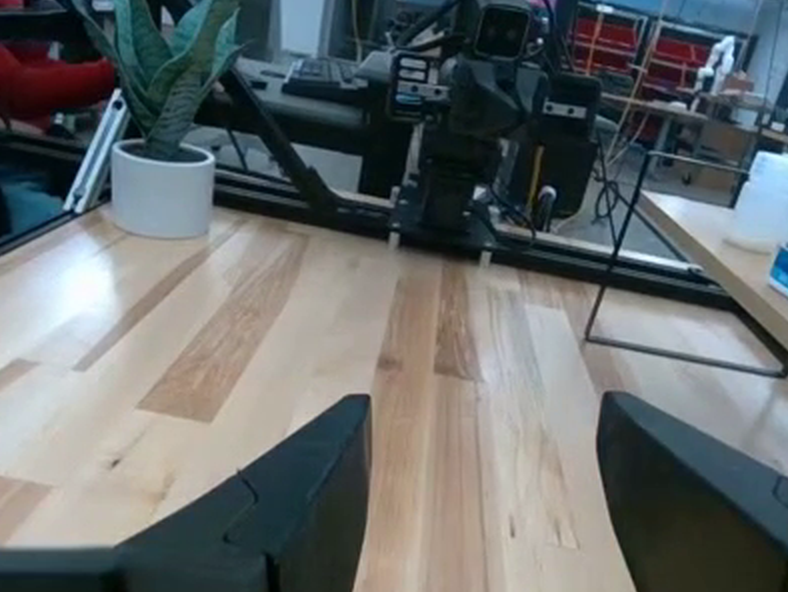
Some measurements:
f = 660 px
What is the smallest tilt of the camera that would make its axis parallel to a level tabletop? 24°
